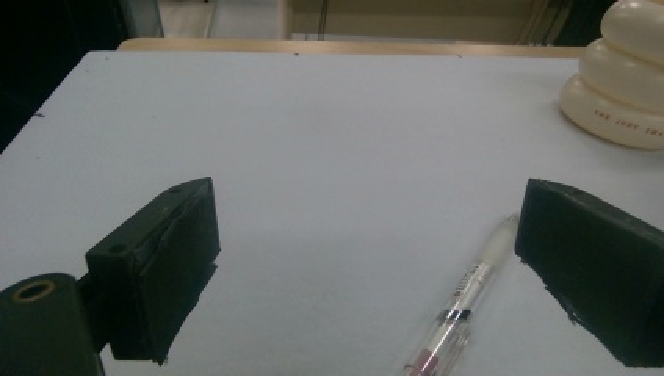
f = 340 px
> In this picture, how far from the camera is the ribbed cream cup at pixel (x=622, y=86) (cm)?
26.4 cm
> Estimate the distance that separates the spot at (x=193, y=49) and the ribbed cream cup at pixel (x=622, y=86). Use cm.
44.5 cm
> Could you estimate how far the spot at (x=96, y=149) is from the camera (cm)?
21.9 cm
